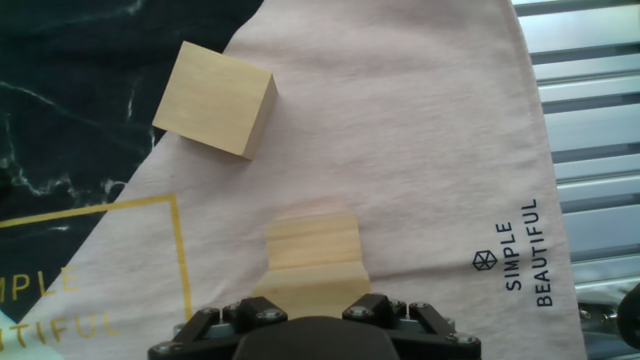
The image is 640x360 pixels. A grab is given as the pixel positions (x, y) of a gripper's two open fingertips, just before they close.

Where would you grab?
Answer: [[162, 92], [280, 123]]

